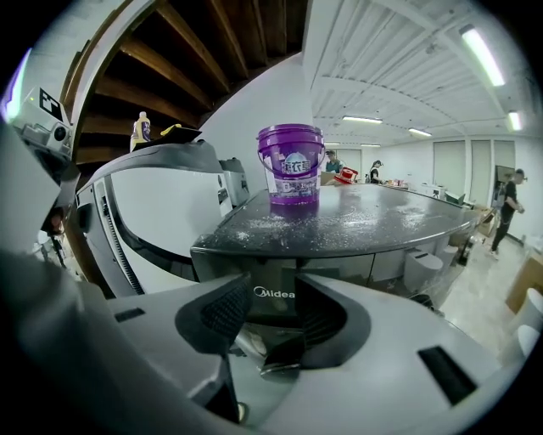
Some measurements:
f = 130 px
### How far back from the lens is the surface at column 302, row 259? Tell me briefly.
It's roughly 12 cm from the lens.

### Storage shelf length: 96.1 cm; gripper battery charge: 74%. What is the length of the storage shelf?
96.1 cm

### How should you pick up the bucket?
Grip it firmly by its handle or rim and keep it upright in case there is something inside.

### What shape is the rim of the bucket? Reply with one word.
Round

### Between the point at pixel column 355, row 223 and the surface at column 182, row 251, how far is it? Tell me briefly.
My estimate is 44 cm.

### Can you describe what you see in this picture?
A purple bucket stands on a dark, speckled surface above a Midea label, with my gripper in front and people in a bright white room behind.

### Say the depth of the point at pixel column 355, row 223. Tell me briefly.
17 cm or so.

